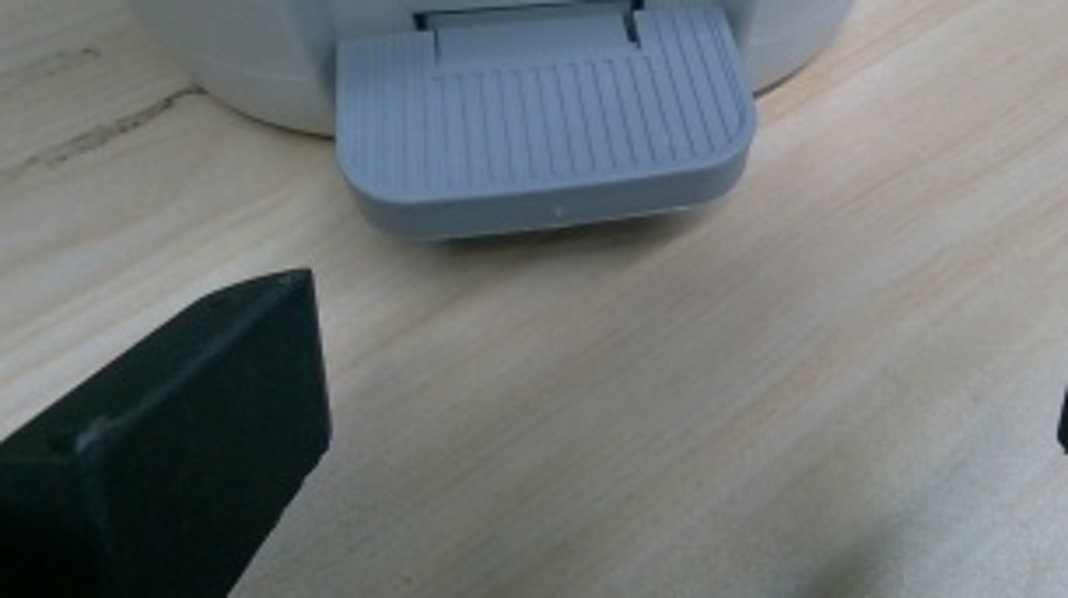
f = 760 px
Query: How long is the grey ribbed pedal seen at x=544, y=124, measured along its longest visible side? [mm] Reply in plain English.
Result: Measured along its longest side, the grey ribbed pedal seen at x=544, y=124 is about 67 millimeters.
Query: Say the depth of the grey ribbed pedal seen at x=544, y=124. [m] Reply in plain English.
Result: The grey ribbed pedal seen at x=544, y=124 is at a depth of 0.124 meters.
